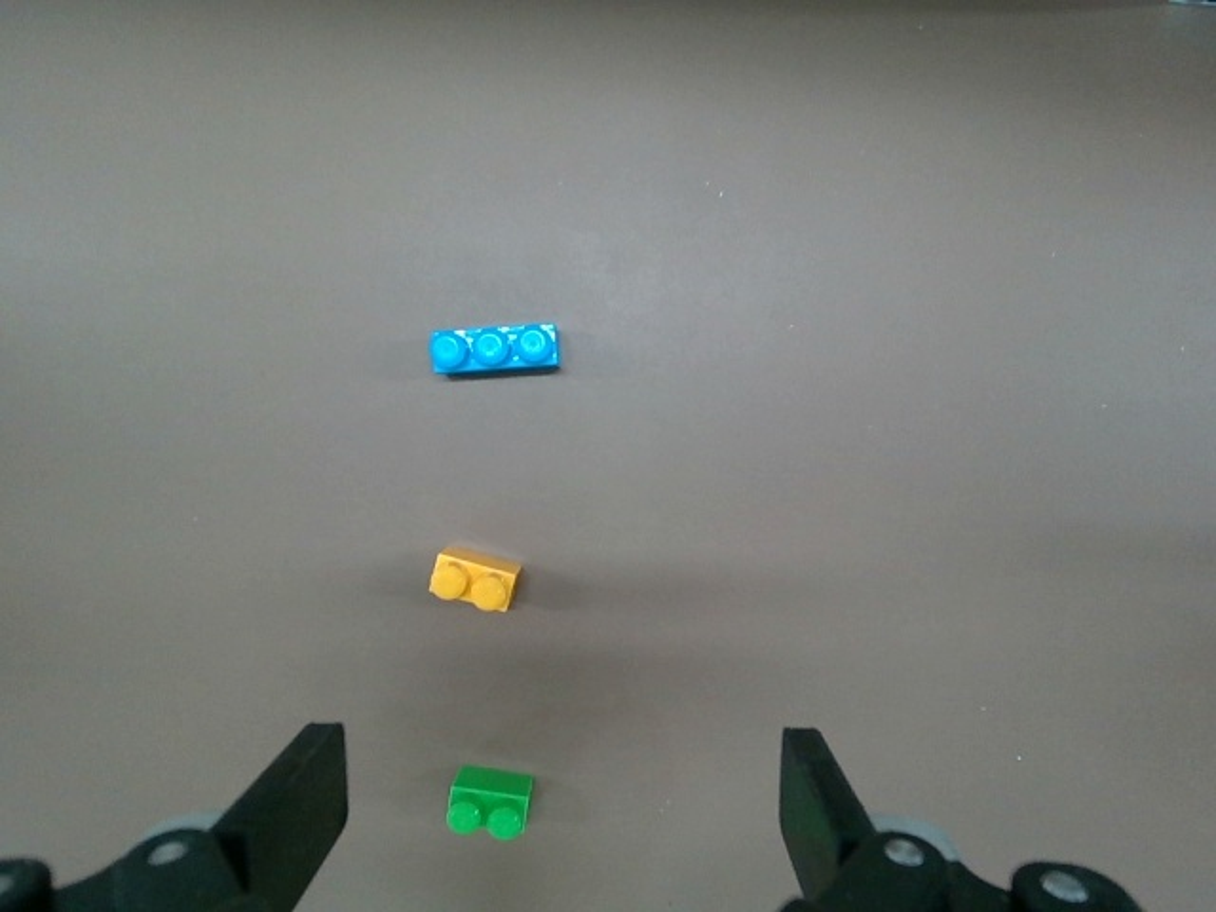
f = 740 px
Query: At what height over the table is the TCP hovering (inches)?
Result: 17.3in.
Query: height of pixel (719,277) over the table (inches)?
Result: 0.0in.
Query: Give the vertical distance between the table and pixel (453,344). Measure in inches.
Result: 2.0in.
